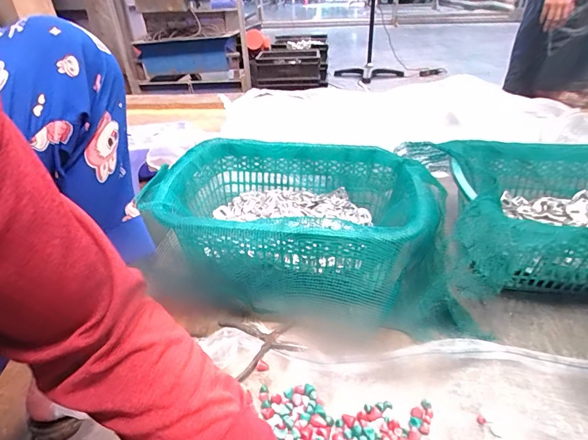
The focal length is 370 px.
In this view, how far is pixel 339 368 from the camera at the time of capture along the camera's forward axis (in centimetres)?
50.6

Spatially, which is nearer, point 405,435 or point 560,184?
point 405,435

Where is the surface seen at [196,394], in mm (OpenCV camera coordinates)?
(-68, 122, 255)

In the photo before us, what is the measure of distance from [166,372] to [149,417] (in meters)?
0.030

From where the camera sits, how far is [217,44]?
7.309 ft

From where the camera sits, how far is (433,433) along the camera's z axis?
44.8 cm

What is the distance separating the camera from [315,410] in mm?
464

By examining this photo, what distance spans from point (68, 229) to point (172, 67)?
2.511 metres

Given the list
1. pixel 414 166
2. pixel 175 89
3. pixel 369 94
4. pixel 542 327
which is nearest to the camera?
pixel 542 327

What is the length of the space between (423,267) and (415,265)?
4.3 centimetres

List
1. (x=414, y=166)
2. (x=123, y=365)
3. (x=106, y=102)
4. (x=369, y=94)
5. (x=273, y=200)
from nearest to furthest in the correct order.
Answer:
(x=123, y=365)
(x=106, y=102)
(x=414, y=166)
(x=273, y=200)
(x=369, y=94)

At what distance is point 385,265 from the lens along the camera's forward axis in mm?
572

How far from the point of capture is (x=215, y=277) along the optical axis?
0.633 meters

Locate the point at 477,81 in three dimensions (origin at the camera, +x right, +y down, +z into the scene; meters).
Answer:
(0.742, -0.560, 1.480)

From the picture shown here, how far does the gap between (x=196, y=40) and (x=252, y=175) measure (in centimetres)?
185.0

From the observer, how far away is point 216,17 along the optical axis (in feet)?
7.360

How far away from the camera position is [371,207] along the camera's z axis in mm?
843

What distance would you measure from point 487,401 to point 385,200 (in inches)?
17.47

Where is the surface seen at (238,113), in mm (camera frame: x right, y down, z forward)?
(-260, -503, 1723)

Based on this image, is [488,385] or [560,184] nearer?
[488,385]

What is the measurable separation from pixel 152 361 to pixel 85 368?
4.2cm

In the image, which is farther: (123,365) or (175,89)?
(175,89)

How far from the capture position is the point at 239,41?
2260mm
